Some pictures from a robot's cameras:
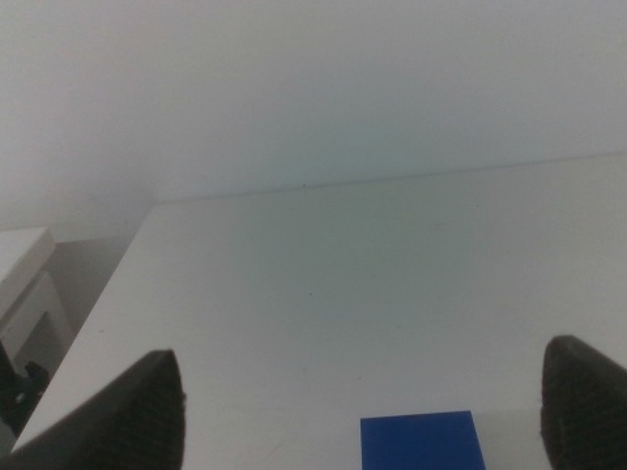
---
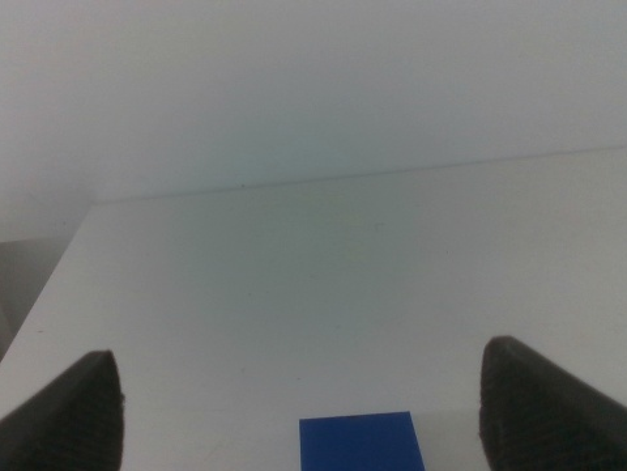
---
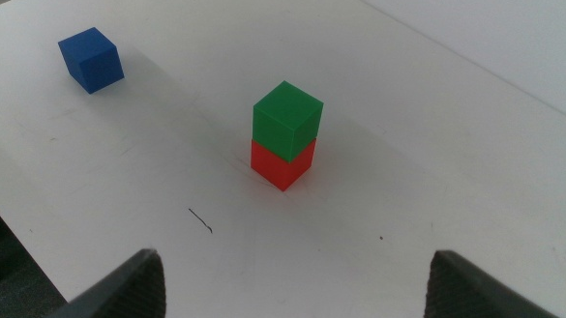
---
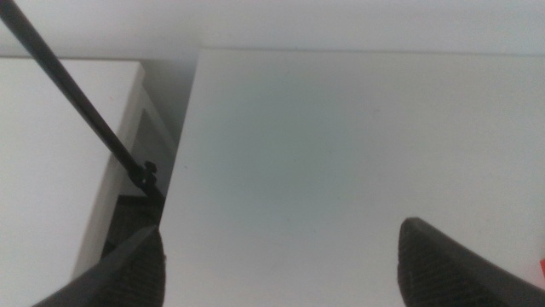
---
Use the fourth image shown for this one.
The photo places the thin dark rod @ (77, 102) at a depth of 46.5 centimetres.
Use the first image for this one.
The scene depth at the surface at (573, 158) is 60.3 centimetres.
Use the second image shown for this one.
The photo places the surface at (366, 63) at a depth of 56.9 centimetres.
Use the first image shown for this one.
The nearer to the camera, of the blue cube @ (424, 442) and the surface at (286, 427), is the blue cube @ (424, 442).
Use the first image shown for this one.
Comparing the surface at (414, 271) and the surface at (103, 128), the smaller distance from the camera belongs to the surface at (414, 271).
